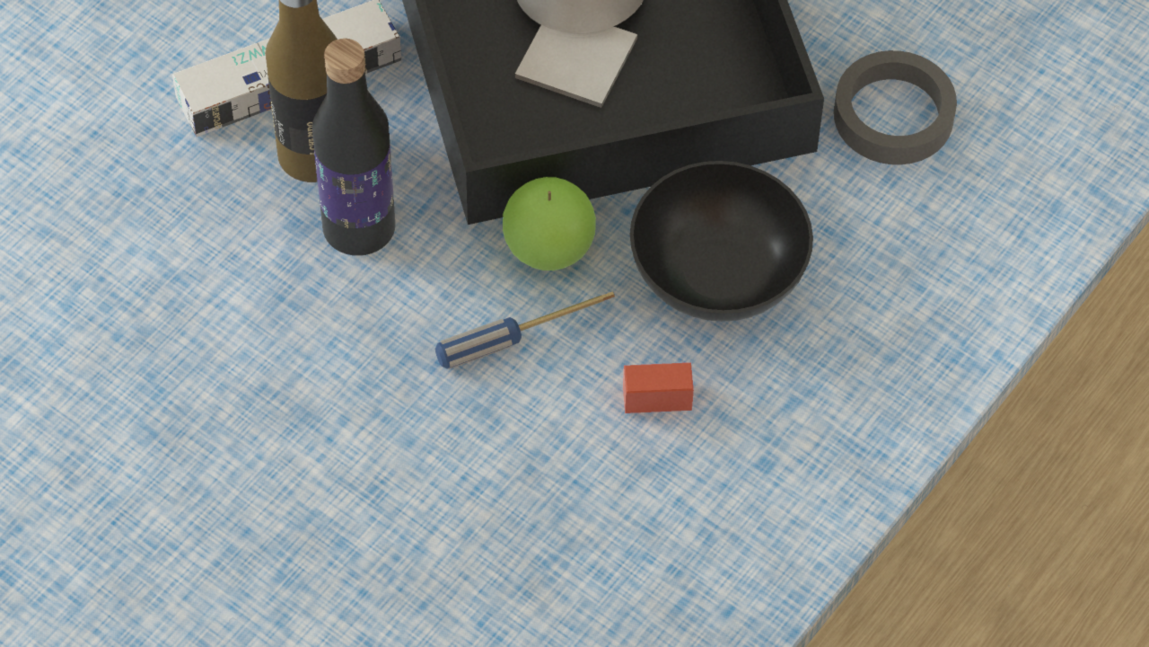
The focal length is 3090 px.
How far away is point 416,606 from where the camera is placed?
7.695 ft

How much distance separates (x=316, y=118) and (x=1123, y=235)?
0.670 meters

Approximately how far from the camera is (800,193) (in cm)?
255.3

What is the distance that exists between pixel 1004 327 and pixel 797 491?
0.755 ft

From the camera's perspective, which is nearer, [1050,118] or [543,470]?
[543,470]

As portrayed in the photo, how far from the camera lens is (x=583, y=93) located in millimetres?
2594

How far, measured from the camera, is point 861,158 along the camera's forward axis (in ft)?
8.440

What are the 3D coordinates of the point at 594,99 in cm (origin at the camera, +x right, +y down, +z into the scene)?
(1.7, -18.8, 259.1)

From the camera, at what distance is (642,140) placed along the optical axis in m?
2.496

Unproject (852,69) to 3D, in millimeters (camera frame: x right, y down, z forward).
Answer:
(233, -213, 2592)

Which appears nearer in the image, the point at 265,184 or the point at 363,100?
the point at 363,100

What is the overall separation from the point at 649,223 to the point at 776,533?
0.286 meters

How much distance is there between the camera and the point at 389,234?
8.250ft

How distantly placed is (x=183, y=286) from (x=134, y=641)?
319mm

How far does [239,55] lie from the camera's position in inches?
101.57

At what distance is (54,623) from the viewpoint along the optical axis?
2334 millimetres

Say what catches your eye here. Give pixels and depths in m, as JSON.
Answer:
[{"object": "tile", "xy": [576, 62], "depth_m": 2.611}, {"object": "bowl", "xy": [721, 240], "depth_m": 2.522}]
